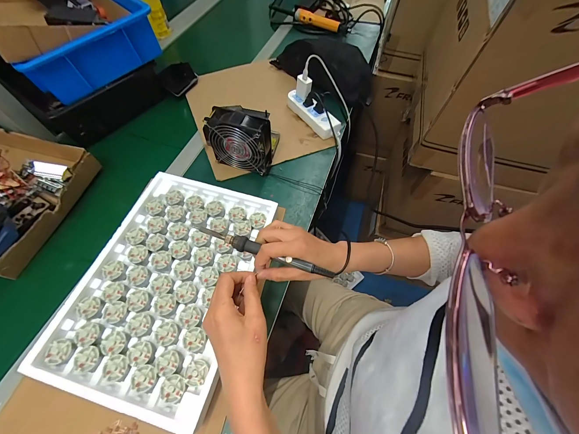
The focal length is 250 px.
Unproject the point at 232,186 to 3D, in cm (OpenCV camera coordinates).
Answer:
(-12.1, -6.7, 52.5)

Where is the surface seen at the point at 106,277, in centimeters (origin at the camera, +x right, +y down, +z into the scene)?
(-29.0, 9.6, 38.9)

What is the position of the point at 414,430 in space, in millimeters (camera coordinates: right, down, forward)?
(99, 168, 194)

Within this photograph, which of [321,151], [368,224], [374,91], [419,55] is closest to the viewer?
[321,151]

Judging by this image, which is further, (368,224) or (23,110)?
(368,224)

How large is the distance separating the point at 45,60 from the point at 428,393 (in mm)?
756

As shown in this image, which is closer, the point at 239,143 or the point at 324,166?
the point at 239,143

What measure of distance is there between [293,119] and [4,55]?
545 mm

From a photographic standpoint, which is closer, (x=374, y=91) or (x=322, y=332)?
(x=322, y=332)

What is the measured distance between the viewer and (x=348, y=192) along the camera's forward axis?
50.74 inches

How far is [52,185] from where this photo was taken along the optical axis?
1.596ft

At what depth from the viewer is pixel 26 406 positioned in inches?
14.35

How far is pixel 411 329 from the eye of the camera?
266 millimetres

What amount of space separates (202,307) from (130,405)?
0.136 metres

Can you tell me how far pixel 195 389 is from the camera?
0.325m

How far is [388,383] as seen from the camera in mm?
245

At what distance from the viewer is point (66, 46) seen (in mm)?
460

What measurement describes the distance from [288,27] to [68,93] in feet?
2.337

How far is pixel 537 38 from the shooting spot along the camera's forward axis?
32.6cm

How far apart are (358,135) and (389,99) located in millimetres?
205

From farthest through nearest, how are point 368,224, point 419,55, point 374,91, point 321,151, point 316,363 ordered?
1. point 368,224
2. point 374,91
3. point 419,55
4. point 321,151
5. point 316,363

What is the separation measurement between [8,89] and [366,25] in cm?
103.6

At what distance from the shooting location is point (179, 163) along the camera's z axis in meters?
0.592
